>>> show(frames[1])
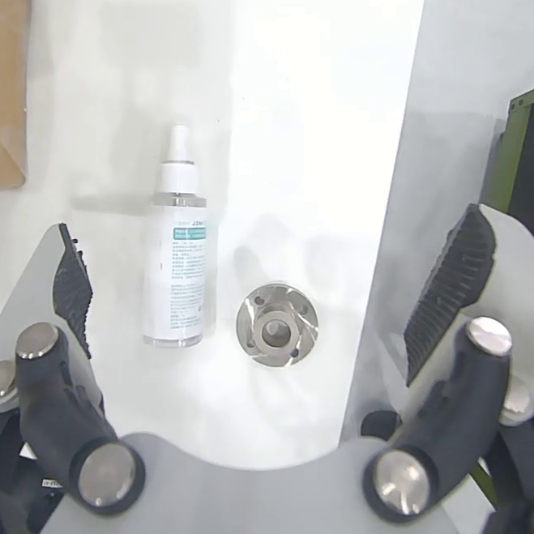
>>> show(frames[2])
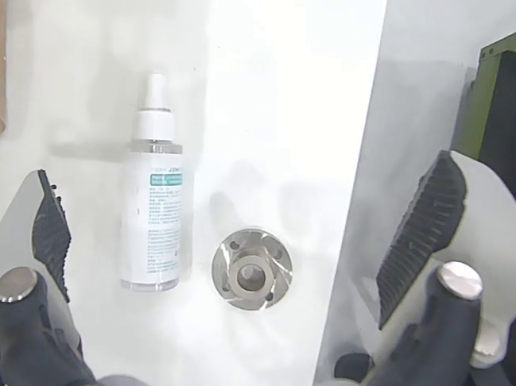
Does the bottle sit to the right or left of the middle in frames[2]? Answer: left
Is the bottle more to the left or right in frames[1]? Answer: left
